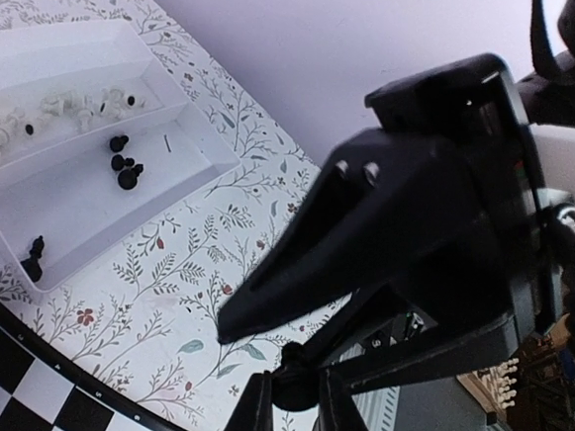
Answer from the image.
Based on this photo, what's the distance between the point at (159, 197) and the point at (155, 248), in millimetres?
57 mm

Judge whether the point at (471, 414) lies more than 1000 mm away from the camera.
no

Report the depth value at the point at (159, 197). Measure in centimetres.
32.1 cm

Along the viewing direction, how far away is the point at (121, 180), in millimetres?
289 mm

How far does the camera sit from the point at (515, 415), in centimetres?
213.4 cm

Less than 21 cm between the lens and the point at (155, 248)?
no

